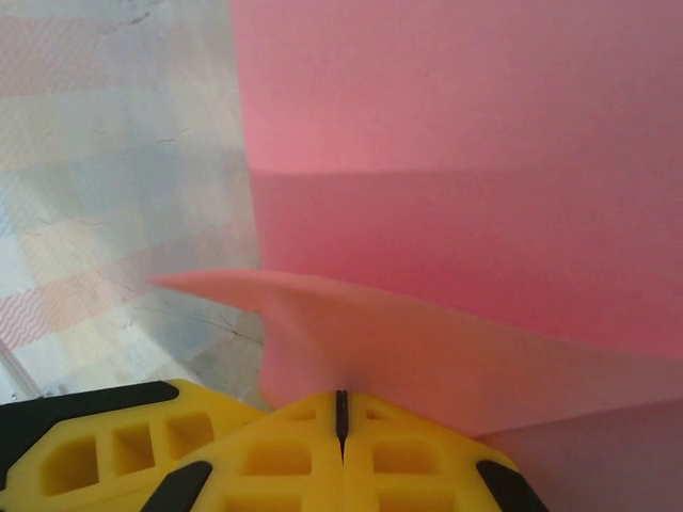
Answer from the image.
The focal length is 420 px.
<question>Depth estimate for point (x=74, y=428), please.</question>
<answer>The camera is 9.0cm from point (x=74, y=428).</answer>
<question>Between point (x=355, y=130) and point (x=396, y=396), how far is it?</question>
<answer>Estimated: 5.1cm.</answer>
<question>Distance of point (x=116, y=120) from the lens?</question>
<answer>Around 11.9cm.</answer>
<question>What is the distance between the camera and point (x=200, y=173)?</question>
<answer>Roughly 10.1cm from the viewpoint.</answer>
<question>Estimate how far from the lens point (x=237, y=133) is.</question>
<answer>It's roughly 8.7cm from the lens.</answer>
<question>What's the straight distance from point (x=74, y=428) over to point (x=417, y=398)?</question>
<answer>Straight line: 7.4cm.</answer>
<question>Are the camera and point (x=355, y=130) separated by more than 3cm?</question>
<answer>yes</answer>
